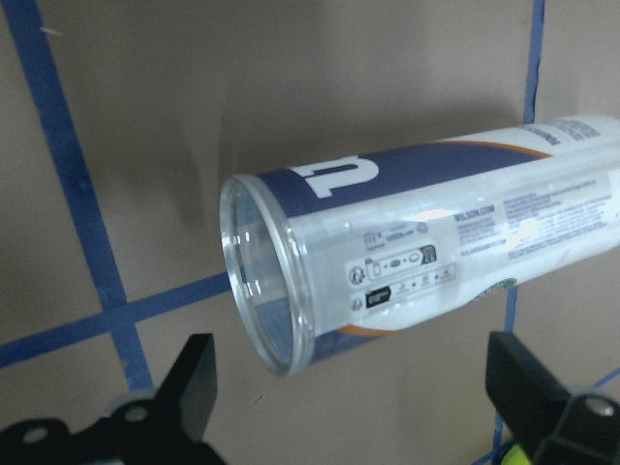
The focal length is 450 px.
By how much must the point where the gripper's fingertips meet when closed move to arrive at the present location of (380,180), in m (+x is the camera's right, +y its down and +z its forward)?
(0.011, -0.057, 0.006)

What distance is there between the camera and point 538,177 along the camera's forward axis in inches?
7.31

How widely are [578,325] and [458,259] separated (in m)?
0.27

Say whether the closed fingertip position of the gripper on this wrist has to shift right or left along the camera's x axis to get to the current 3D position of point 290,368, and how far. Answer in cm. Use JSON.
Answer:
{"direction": "left", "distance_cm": 2.1}

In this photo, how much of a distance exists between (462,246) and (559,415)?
73 millimetres

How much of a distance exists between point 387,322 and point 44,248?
0.13 metres

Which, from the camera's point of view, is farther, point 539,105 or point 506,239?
point 539,105

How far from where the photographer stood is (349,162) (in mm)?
174

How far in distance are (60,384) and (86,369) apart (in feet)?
0.04

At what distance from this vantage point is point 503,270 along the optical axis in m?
0.18

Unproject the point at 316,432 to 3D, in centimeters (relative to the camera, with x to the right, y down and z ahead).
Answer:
(-0.1, 12.0, 26.9)

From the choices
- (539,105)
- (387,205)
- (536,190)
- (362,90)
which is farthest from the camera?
(539,105)

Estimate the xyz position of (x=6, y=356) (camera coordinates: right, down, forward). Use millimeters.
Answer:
(-121, 48, 174)

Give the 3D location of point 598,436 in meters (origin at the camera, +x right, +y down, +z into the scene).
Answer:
(0.055, 0.041, 0.089)

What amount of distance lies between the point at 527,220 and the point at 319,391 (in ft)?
0.49

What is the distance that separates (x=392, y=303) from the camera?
0.520ft

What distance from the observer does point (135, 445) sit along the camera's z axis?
0.290 feet

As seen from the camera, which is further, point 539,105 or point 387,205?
point 539,105

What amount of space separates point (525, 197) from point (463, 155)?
0.03 m

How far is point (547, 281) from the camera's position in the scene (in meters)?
0.33

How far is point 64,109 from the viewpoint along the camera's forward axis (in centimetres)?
15.8

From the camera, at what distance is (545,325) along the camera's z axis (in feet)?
1.15

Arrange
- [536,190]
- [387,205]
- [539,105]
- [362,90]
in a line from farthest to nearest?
[539,105], [362,90], [536,190], [387,205]

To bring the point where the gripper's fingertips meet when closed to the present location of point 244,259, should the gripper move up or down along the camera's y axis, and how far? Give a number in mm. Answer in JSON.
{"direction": "up", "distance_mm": 26}

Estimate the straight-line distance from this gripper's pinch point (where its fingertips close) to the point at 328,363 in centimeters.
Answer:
10.3

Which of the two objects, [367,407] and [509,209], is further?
[367,407]

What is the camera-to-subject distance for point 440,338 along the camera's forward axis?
0.29m
